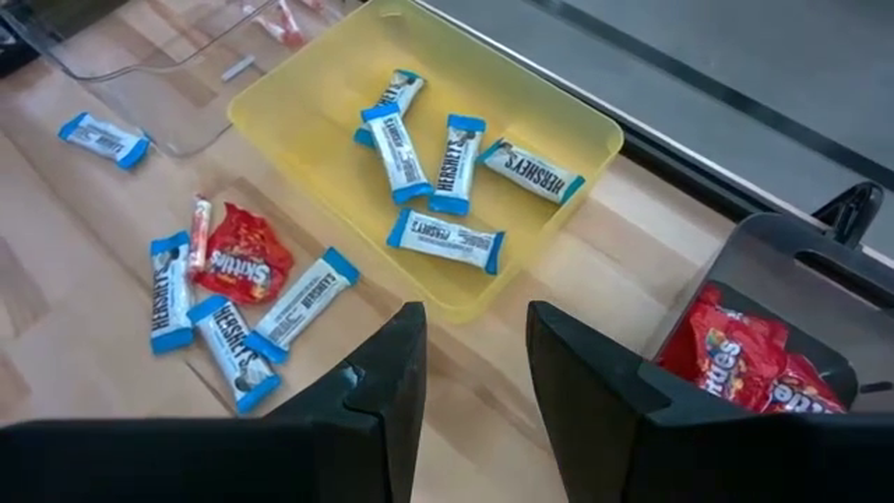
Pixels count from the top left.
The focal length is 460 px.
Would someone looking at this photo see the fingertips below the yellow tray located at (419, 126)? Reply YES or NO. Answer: YES
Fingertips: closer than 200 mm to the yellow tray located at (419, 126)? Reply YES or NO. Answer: NO
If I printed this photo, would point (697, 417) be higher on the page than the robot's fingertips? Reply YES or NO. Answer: NO
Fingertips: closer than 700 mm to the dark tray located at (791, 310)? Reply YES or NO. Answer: YES
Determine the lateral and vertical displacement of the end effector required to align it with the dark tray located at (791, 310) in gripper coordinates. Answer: right by 240 mm / down by 101 mm
